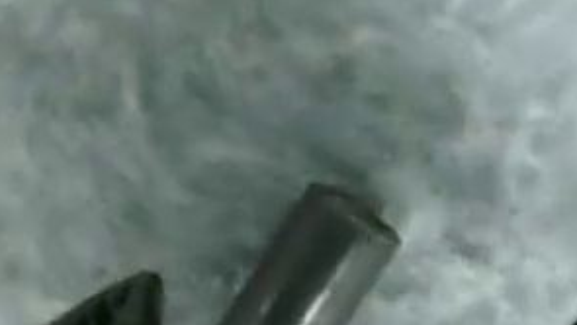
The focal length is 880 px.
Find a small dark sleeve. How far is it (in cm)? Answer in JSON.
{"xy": [302, 290], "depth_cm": 14.5}
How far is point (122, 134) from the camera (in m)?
0.17
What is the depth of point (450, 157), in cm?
15.2
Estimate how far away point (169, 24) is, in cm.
16.4
